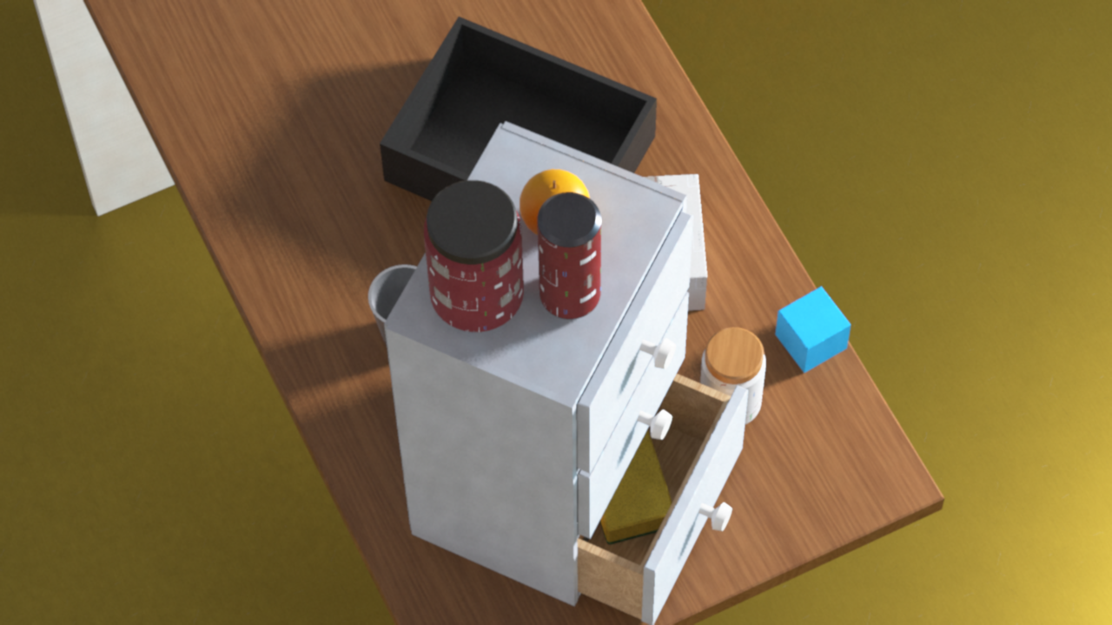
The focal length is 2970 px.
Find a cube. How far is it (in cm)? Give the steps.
Pixel: (812, 329)
Opposite edges: (796, 300), (829, 358)
Span in the image = √((829 − 796)² + (358 − 300)²) = 67 px
Real span ≈ 6.9 cm
Distance from the camera = focal length × real span ÷ span in the image = 2970 × 6.9 ÷ 67 = 305.9 cm
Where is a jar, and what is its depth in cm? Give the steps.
Pixel: (735, 365)
Opposite edges: (701, 371), (762, 378)
Span in the image = √((762 − 701)² + (378 − 371)²) = 61 px
Real span ≈ 6.0 cm
Distance from the camera = focal length × real span ÷ span in the image = 2970 × 6.0 ÷ 61 = 292.1 cm
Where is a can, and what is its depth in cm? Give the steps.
Pixel: (569, 254)
Opposite edges: (539, 255), (600, 255)
Span in the image = 600 − 539 = 61 px
Real span ≈ 5.2 cm
Distance from the camera = focal length × real span ÷ span in the image = 2970 × 5.2 ÷ 61 = 253.2 cm
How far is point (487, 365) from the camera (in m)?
2.54
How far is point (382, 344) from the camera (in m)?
3.04
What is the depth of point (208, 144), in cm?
316.1
